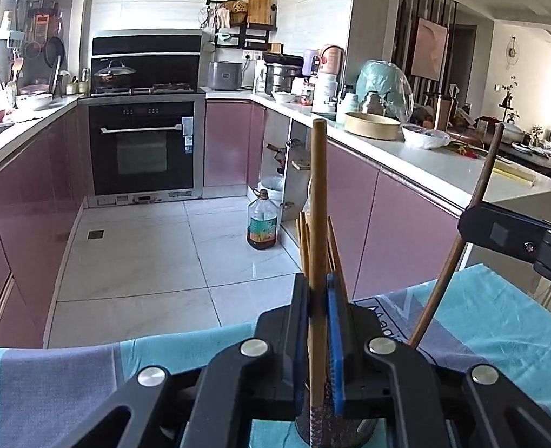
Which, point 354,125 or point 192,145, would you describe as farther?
point 192,145

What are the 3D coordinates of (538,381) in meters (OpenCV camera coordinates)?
(0.346, 0.228, 0.309)

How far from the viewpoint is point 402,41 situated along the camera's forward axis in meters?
3.019

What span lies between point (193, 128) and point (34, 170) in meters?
1.264

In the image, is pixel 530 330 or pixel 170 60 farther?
pixel 170 60

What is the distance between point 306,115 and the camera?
1.520 metres

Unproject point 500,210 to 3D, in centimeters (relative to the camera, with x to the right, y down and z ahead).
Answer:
(12.7, -0.6, 15.8)

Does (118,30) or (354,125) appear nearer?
(354,125)

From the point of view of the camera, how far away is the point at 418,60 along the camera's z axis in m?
3.127

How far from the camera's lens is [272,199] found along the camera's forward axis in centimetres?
202.6

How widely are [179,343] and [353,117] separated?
41.02 inches

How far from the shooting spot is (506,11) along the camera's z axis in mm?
2825

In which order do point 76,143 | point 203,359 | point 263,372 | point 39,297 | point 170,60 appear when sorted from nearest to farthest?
1. point 263,372
2. point 203,359
3. point 39,297
4. point 76,143
5. point 170,60

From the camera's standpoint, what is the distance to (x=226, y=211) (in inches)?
92.74

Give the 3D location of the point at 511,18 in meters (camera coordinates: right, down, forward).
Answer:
(2.944, -2.587, 2.818)

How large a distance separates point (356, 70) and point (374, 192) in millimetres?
969

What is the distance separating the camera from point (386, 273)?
1109mm

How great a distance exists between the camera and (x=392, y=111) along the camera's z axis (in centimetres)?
158.5

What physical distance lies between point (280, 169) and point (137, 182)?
1.065m

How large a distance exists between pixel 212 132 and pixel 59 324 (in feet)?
5.312

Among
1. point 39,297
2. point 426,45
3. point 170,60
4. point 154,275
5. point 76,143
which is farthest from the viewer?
point 426,45

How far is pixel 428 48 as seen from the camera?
309.0cm

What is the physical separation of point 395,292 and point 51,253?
4.928ft
